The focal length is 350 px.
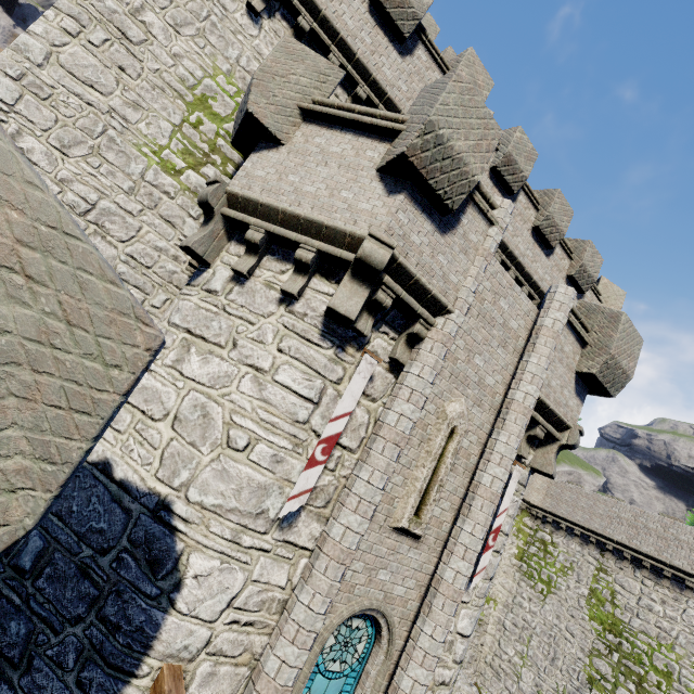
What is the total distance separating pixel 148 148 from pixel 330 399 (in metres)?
6.48

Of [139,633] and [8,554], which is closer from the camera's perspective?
[139,633]

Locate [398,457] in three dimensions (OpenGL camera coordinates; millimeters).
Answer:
(855, -1826, -5758)

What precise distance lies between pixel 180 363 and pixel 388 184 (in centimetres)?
463

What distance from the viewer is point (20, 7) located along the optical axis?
7238 cm

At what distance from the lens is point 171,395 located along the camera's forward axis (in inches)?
223

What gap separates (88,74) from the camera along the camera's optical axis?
6664mm

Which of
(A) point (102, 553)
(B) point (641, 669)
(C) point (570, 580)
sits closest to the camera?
(A) point (102, 553)

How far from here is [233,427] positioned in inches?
209

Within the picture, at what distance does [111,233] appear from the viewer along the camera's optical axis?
694 centimetres

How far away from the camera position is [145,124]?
7.17 meters

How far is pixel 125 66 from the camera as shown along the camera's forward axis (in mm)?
6957

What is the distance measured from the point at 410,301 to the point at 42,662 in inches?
286

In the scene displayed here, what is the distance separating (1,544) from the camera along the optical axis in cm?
172

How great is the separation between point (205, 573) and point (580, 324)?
963cm

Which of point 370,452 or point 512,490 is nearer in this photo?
point 370,452

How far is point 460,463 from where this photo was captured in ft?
24.0

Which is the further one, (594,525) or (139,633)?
(594,525)

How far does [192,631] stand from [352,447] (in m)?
3.35

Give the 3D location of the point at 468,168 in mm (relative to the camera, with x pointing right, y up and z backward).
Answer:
(2031, 2970, -5777)

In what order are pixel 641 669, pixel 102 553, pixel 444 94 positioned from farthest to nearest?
1. pixel 641 669
2. pixel 444 94
3. pixel 102 553

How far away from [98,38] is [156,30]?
1.16 meters

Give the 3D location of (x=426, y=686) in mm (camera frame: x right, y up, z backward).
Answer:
(1444, -6157, -6285)
